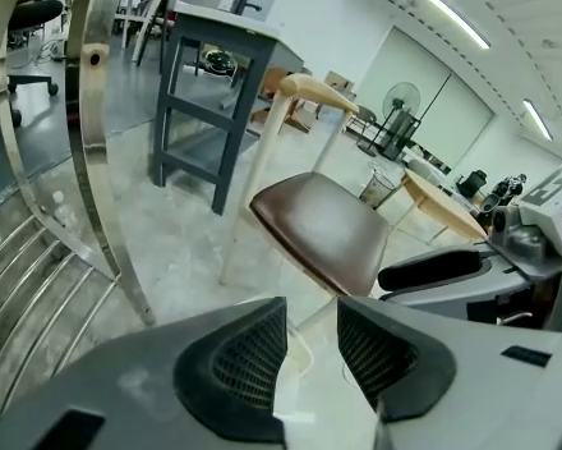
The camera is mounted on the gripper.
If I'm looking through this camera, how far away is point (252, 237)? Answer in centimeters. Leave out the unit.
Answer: 90.0
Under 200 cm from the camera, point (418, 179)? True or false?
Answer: true
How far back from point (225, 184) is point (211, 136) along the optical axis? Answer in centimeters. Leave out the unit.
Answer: 23.6
